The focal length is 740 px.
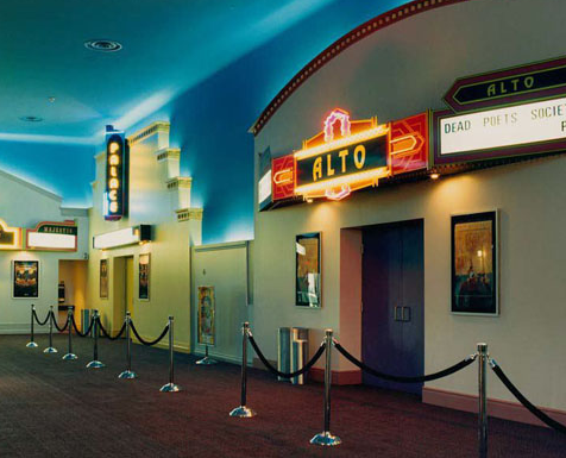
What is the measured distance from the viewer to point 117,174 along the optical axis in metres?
21.0

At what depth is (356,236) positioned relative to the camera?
472 inches

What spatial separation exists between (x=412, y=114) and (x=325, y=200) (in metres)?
2.50

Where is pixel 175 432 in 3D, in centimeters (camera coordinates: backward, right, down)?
(-793, -116, 219)

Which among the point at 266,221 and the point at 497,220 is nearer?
the point at 497,220

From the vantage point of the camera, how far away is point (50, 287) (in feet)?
77.3

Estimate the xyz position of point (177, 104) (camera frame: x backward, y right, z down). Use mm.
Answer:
(-18518, -2633, -3119)

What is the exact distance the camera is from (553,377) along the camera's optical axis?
8.25 m

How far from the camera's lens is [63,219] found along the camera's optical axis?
79.1ft

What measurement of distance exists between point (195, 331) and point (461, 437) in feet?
31.9

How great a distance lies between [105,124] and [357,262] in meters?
12.6

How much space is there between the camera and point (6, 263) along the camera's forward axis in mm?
23018

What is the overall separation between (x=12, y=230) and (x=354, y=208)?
1452cm

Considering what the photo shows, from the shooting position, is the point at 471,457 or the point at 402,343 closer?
the point at 471,457

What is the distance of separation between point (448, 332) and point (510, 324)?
43.0 inches

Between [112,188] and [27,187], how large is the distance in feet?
14.0

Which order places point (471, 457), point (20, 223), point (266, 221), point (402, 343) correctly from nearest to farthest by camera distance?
point (471, 457) → point (402, 343) → point (266, 221) → point (20, 223)

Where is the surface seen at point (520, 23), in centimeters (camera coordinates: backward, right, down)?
(-876, 271, -236)

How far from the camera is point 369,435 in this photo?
7892 millimetres

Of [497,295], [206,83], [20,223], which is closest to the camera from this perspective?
[497,295]

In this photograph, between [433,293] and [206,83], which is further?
[206,83]

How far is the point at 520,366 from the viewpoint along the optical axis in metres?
8.64

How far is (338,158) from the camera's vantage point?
36.1 feet
